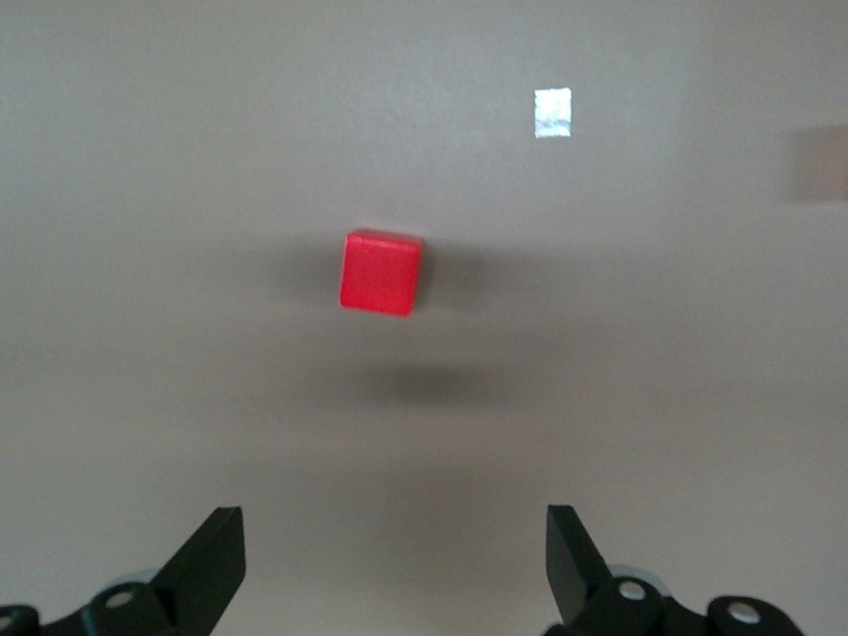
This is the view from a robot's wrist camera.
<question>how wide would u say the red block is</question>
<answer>about 0.049 metres</answer>
